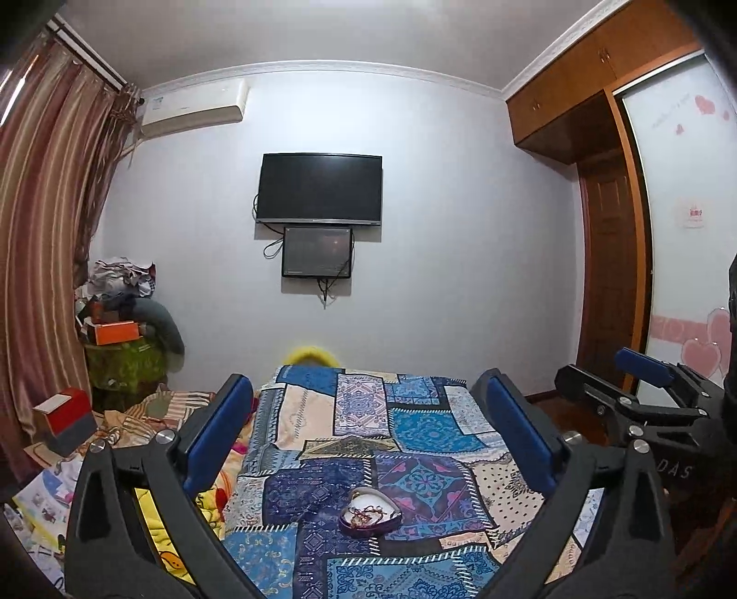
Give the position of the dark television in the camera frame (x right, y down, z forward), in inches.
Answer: (-11.4, -24.5, 60.5)
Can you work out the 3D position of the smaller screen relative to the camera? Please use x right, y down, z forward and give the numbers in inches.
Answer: (-11.4, -9.7, 61.2)
